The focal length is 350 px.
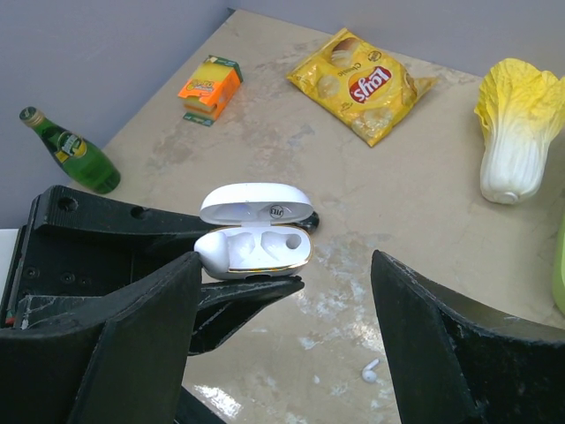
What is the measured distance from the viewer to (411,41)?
0.65m

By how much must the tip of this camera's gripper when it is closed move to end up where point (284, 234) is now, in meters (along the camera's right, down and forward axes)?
(-0.001, -0.009, 0.021)

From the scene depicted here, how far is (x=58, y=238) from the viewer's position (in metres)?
0.16

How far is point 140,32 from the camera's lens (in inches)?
27.43

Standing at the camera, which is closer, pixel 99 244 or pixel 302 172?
pixel 99 244

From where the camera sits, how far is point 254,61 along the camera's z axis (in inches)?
29.13

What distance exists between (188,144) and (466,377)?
2.172ft

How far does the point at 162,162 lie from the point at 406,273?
0.62 meters

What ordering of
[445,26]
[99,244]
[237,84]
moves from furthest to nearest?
[237,84]
[445,26]
[99,244]

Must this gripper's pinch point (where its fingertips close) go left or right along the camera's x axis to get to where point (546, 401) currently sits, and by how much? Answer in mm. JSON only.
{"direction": "right", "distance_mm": 41}

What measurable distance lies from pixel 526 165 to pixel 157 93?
696mm

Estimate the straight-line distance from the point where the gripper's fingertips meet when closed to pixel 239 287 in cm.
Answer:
3.3

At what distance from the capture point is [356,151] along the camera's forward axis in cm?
59.8

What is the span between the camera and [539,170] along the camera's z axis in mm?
461

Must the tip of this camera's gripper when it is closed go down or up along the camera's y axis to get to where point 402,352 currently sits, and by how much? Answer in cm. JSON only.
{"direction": "down", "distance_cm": 2.4}

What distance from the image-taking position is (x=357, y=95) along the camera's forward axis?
24.49 inches

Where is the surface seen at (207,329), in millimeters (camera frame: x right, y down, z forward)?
(-45, 62, 191)

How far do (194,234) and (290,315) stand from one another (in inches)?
13.58

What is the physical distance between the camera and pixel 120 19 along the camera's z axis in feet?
2.14

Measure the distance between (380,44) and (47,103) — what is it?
0.64 metres

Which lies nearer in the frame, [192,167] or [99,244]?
[99,244]

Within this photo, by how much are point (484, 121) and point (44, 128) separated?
664 millimetres

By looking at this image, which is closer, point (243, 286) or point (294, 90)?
point (243, 286)

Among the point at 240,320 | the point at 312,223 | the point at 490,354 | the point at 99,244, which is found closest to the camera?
the point at 490,354

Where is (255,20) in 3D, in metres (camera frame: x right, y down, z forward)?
(-0.079, -0.457, 0.802)

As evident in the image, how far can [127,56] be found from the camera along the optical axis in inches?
27.35

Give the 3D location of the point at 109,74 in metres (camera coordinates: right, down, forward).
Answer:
(-0.357, -0.282, 0.679)
